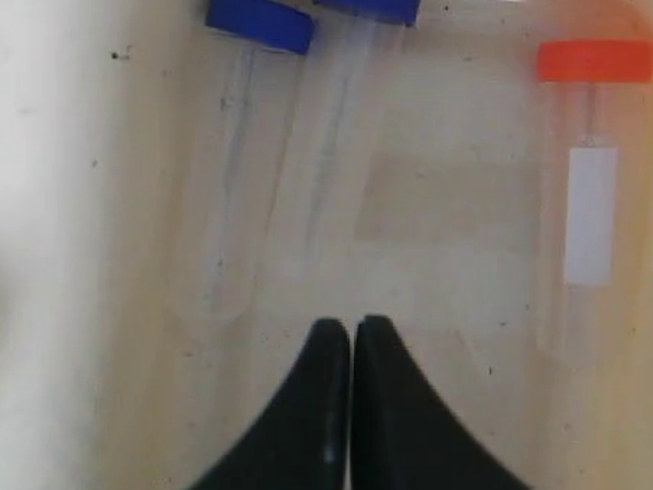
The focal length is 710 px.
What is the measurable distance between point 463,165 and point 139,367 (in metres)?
0.131

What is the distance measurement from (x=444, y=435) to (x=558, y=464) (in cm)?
19.4

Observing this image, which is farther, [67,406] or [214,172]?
[214,172]

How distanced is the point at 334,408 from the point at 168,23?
0.522 ft

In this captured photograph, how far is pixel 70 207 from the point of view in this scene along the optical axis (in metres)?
0.190

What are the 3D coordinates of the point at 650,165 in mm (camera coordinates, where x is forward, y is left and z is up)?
(230, -107, 26)

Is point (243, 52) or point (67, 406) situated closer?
point (67, 406)

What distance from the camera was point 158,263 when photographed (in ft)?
0.823

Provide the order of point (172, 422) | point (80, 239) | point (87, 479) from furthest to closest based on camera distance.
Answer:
point (172, 422), point (87, 479), point (80, 239)

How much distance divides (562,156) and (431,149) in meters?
0.045

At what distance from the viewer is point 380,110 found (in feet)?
0.798

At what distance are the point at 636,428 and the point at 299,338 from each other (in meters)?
0.116

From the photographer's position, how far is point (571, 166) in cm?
22.1

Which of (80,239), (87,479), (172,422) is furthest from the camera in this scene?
(172,422)

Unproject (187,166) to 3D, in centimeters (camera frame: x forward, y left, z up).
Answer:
(24.9, 4.9, 2.7)

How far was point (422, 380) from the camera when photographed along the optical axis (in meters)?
0.097

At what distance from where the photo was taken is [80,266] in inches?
7.96

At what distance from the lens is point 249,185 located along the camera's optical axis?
0.252 metres

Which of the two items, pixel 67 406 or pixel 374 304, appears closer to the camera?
pixel 67 406

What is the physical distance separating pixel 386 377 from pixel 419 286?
0.157m

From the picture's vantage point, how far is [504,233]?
245 mm

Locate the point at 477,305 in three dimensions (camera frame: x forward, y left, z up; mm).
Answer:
(250, -53, -21)

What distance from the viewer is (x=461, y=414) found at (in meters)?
0.257
